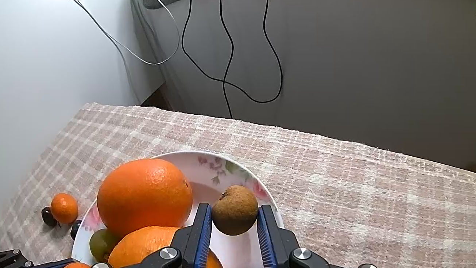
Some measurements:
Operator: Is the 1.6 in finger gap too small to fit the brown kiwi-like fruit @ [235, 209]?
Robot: No
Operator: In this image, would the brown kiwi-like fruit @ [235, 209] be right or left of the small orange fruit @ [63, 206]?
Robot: Right
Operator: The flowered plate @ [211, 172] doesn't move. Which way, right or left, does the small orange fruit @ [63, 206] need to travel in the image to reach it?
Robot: Right
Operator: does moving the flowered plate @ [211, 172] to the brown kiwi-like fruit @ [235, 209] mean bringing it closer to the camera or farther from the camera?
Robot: Closer
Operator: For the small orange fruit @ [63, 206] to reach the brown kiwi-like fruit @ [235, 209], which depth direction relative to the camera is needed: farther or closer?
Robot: Closer
